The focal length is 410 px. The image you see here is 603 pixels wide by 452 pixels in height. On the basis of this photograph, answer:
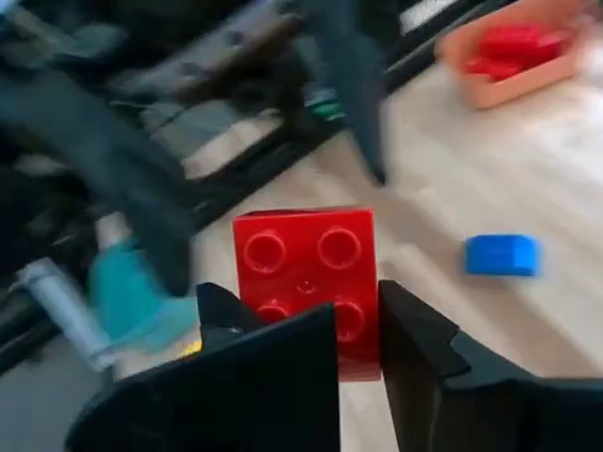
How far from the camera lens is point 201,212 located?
57.9 centimetres

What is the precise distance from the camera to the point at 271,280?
102 mm

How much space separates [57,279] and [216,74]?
1.548ft

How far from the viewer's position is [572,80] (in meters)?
0.439

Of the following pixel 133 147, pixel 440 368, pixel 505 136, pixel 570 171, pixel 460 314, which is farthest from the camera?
pixel 505 136

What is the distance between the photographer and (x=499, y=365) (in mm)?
65

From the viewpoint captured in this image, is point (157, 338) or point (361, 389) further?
point (157, 338)

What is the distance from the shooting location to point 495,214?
0.390 meters

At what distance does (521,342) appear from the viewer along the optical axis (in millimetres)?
313

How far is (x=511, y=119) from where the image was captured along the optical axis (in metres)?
0.447

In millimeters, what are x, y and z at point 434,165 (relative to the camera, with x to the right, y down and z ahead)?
(155, -71, 462)

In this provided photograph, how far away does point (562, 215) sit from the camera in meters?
0.356

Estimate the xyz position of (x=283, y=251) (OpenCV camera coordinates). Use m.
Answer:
(-0.004, 0.006, 0.100)

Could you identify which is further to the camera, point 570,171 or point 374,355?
point 570,171

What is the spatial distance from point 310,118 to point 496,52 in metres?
0.247

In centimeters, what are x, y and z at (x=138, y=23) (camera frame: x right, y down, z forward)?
(-5.4, -6.8, 14.1)

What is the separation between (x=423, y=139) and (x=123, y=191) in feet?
1.423

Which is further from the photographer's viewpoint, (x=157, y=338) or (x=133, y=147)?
(x=157, y=338)

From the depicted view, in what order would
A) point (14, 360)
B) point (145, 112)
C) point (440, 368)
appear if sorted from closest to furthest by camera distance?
point (440, 368) → point (145, 112) → point (14, 360)

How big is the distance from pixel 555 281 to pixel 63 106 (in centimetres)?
35.9

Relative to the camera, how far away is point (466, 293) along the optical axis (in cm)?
35.8

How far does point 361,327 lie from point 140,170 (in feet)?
0.268

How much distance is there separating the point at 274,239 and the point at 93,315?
514mm
